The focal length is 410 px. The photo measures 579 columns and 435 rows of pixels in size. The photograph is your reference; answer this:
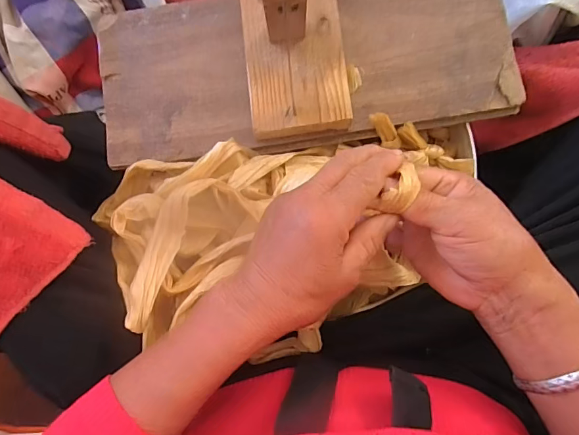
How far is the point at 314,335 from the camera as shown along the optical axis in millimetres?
337

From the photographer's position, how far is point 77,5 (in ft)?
1.85

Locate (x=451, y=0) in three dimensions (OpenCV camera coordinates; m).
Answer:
(0.153, -0.205, 0.391)

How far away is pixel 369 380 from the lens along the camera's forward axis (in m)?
0.29

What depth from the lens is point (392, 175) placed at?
0.27 m

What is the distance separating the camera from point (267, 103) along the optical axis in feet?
1.22

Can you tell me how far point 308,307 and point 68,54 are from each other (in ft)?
1.77

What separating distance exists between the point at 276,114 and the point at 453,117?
0.17 meters

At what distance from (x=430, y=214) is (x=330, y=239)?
6.9 cm

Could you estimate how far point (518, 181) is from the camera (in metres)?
0.44

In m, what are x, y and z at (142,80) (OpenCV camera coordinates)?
(-0.143, -0.133, 0.398)

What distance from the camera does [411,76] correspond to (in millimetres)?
388

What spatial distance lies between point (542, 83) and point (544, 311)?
0.851ft

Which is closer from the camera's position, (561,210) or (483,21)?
(561,210)

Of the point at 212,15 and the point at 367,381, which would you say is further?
the point at 212,15

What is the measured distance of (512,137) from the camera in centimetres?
45.6

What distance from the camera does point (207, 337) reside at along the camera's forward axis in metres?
0.25

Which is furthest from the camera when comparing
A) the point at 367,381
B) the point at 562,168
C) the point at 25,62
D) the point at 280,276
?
the point at 25,62

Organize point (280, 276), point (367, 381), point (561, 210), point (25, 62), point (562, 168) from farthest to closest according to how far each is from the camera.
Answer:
point (25, 62) > point (562, 168) > point (561, 210) > point (367, 381) > point (280, 276)

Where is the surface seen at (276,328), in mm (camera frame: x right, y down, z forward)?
(-8, 66, 249)

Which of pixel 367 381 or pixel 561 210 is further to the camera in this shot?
pixel 561 210

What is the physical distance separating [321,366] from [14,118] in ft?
1.07

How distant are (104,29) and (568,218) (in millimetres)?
451
